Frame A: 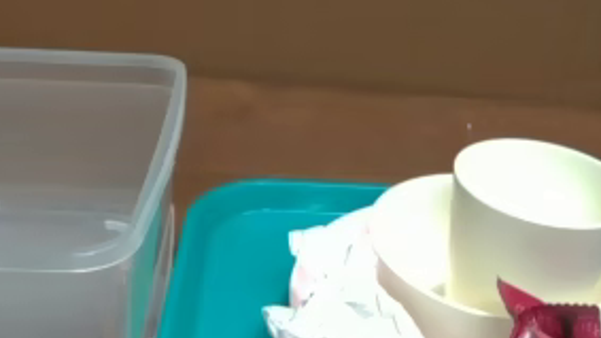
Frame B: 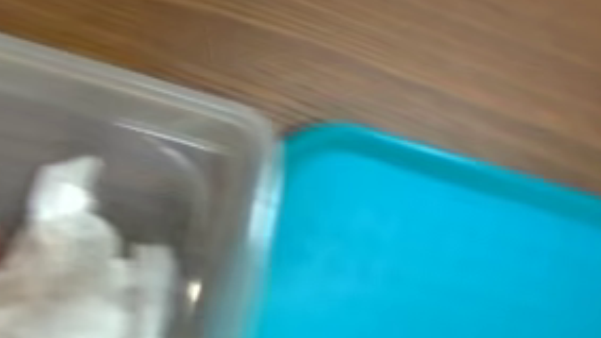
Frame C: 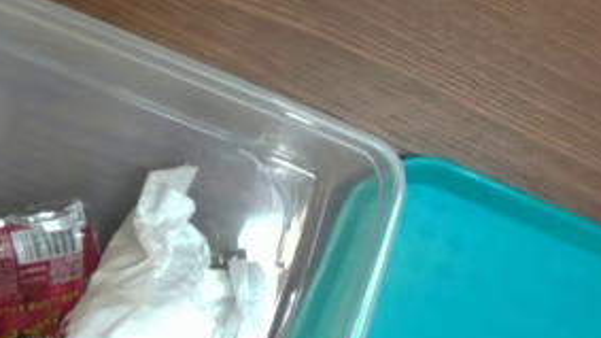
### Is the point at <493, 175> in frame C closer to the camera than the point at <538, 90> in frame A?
yes

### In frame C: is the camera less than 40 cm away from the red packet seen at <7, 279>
yes

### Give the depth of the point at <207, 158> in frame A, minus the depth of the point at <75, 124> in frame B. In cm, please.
14.9 cm

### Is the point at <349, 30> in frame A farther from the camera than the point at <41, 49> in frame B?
yes

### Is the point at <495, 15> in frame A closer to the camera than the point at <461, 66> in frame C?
no

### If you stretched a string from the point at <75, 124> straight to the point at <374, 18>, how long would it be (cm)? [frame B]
approx. 17.1 cm

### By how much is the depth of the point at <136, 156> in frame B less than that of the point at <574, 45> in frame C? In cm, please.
5.4 cm

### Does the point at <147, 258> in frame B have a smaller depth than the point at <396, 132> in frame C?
yes

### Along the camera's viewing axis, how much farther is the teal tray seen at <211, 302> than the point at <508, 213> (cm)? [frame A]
approx. 7.6 cm

